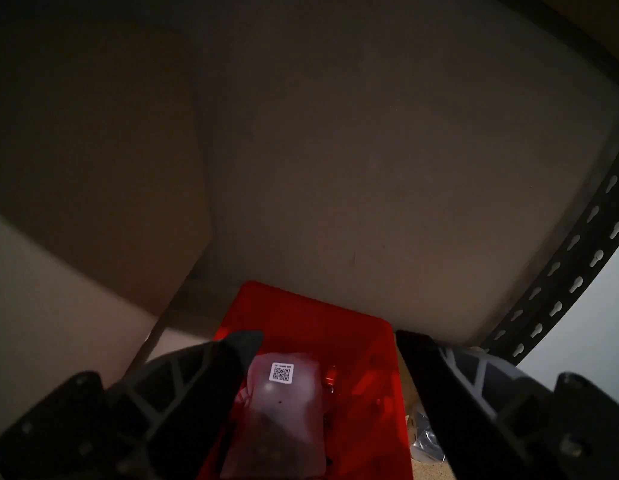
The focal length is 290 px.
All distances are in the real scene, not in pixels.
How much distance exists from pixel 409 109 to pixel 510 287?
25.0 centimetres

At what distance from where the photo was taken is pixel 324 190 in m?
0.30

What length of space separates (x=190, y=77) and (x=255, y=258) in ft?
0.65

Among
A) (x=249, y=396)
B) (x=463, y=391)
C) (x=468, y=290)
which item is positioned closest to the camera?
(x=463, y=391)

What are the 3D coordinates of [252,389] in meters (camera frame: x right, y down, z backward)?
(-0.035, 0.090, -0.169)

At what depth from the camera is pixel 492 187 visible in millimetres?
276

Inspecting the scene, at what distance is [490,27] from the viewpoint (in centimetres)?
20.5

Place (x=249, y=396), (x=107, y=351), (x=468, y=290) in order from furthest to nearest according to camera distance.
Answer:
(x=468, y=290), (x=249, y=396), (x=107, y=351)

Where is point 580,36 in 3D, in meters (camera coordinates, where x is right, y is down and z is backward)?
(0.221, -0.174, -0.176)

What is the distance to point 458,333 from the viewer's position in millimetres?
373

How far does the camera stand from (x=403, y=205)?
29.8cm

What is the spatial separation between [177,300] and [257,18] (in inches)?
11.37

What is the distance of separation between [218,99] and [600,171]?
15.45 inches

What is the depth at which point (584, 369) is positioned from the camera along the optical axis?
1.292 ft

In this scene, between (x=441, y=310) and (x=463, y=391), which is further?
(x=441, y=310)

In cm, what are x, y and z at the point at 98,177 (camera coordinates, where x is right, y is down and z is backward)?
(-10.6, -3.2, -13.9)

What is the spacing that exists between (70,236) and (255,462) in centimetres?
13.5

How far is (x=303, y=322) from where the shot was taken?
0.20 metres

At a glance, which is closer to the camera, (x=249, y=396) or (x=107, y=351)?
(x=107, y=351)

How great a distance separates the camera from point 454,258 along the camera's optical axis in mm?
321

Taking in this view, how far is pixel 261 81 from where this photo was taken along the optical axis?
255 mm

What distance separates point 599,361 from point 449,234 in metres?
0.41
